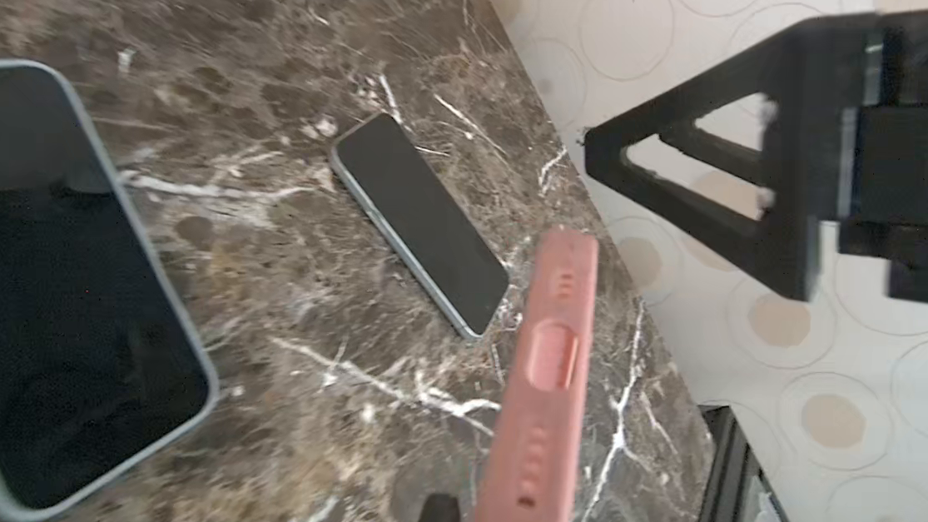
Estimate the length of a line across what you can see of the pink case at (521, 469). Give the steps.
Physical span ≈ 1.1 cm
Opposite edges: (487, 465), (576, 476)
Span in the image = √((576 − 487)² + (476 − 465)²) = 90 px
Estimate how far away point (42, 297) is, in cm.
19.7
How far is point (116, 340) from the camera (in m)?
0.208
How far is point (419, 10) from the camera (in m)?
0.484
